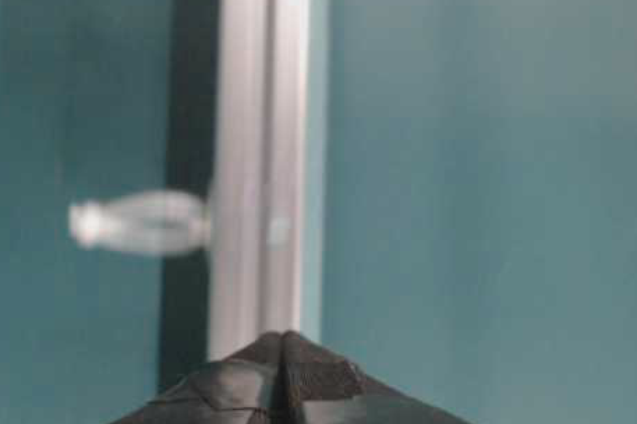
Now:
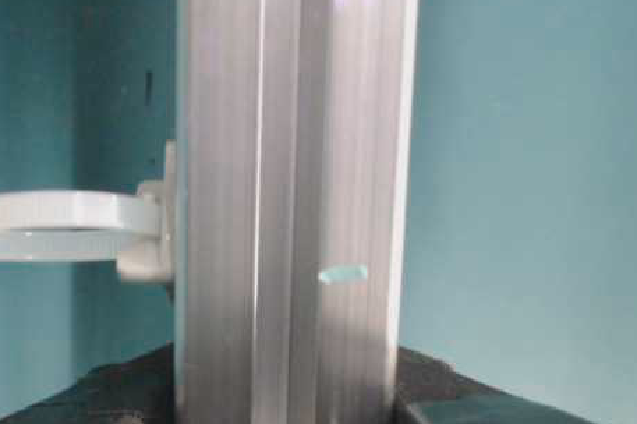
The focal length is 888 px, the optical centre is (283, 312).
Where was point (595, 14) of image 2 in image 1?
[436, 129]
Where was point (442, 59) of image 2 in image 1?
[353, 155]
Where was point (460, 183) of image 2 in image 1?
[369, 224]
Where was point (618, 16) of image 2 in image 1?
[448, 130]
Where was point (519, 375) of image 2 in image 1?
[414, 341]
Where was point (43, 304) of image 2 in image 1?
[122, 299]
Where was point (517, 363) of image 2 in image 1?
[413, 333]
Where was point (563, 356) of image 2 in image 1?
[440, 328]
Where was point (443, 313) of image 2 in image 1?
[365, 302]
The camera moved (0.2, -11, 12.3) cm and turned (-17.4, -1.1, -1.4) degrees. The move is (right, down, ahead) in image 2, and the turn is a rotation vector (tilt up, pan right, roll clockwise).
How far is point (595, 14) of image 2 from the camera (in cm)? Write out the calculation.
Same point in image 1: (436, 129)
Lens distortion: small
Without the rotation = (436, 129) rotated by (17.4, 1.1, 1.4) degrees = (482, -178)
Parallax in y = -178 - 14 = -192 px
Pixels from centre = -178 - 312 = -490 px
Depth = (focal length * move down - pixels from centre * move ahead) / parallax = (888 * (-11) - (-490) * 12.3) / (-192) = (-9768 - (-6027)) / (-192) = -3741 / (-192) = 19.5 cm
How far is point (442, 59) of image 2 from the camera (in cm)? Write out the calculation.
Same point in image 1: (353, 155)
Lens distortion: small
Without the rotation = (353, 155) rotated by (17.4, 1.1, 1.4) degrees = (387, -147)
Parallax in y = -147 - 59 = -206 px
Pixels from centre = -147 - 312 = -459 px
Depth = (focal length * move down - pixels from centre * move ahead) / parallax = (888 * (-11) - (-459) * 12.3) / (-206) = (-9768 - (-5645.7)) / (-206) = -4122.3 / (-206) = 20.0 cm
